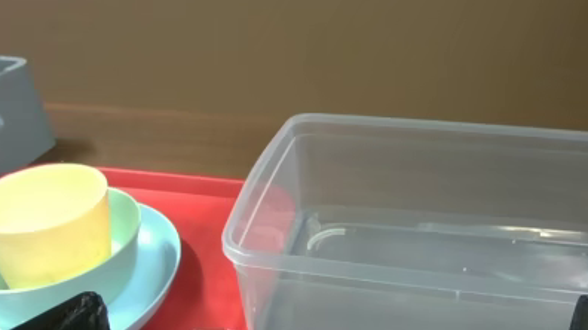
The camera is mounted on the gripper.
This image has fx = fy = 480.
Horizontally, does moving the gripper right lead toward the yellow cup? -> no
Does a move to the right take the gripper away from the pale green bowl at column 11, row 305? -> yes
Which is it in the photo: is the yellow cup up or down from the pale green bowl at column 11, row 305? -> up
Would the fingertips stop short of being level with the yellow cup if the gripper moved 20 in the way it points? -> no
